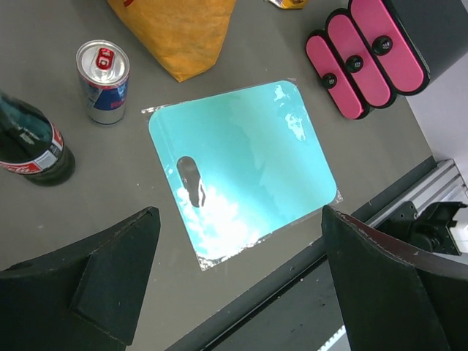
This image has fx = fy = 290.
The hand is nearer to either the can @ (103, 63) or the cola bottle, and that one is the cola bottle.
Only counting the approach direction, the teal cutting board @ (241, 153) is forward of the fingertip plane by 10 in.
